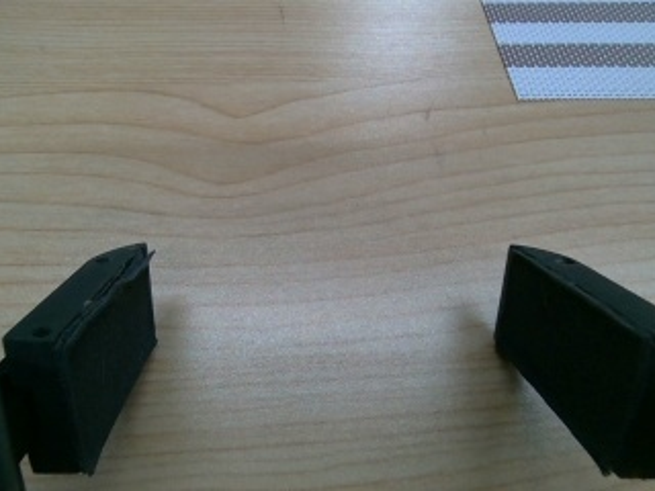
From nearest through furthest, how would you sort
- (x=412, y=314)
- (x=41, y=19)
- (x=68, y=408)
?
(x=68, y=408)
(x=412, y=314)
(x=41, y=19)

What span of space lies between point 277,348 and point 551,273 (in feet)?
0.184

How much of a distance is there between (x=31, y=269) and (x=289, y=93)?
0.284 ft

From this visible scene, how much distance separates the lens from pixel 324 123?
130 mm

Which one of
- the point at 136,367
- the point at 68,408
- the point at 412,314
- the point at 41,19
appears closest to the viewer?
the point at 68,408

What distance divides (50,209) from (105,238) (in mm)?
18

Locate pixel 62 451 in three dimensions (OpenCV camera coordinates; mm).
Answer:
(-39, 30, 61)

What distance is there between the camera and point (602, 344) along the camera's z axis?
7.0 centimetres

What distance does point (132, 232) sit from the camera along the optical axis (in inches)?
4.27

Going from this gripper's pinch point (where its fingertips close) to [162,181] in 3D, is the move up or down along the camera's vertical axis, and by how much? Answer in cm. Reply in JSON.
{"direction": "up", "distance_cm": 2.5}

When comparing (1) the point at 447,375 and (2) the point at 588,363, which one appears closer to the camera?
(2) the point at 588,363

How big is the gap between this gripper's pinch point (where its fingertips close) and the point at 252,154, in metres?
0.040

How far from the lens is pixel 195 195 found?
0.378ft

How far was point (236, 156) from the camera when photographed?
12.2 centimetres

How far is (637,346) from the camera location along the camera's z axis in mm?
65

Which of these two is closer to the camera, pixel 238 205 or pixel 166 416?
pixel 166 416

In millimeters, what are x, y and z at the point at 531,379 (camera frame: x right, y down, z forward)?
(40, 26, 91)

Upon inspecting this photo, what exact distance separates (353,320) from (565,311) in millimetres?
43

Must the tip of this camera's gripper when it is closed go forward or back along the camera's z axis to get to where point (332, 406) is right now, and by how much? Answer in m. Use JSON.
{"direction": "back", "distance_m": 0.020}

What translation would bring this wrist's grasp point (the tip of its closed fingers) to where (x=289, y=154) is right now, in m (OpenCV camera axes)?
(-0.010, -0.033, 0.010)

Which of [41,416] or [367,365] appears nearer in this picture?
[41,416]

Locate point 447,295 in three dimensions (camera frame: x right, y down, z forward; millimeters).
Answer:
(28, 12, 109)

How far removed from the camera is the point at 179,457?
0.285ft

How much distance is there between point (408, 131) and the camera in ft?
0.432

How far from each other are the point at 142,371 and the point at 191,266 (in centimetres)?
2.6

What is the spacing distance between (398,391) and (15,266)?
0.095 metres

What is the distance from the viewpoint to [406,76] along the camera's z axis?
5.61 inches
